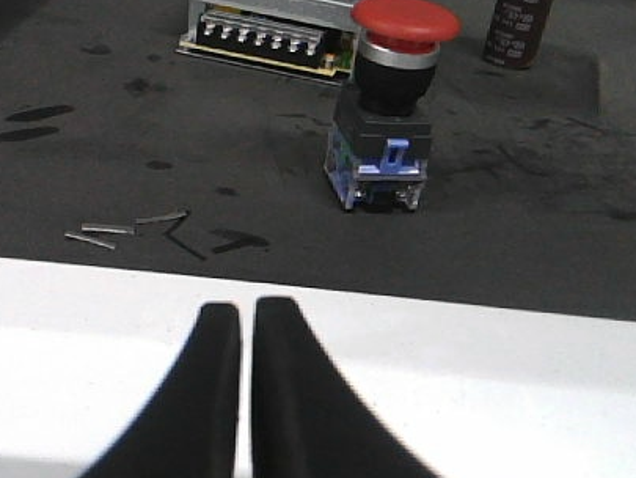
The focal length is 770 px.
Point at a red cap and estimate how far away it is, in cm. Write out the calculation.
Position in the image: (407, 25)
Opposite edges: (351, 13), (456, 34)
Size in the image = √((456 − 351)² + (34 − 13)²) = 107 px
True size ≈ 3.7 cm
Depth = focal length × true size ÷ size in the image = 770 × 3.7 ÷ 107 = 26.6 cm
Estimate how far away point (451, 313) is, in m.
0.216
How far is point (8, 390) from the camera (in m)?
0.180
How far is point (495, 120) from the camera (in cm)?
39.4
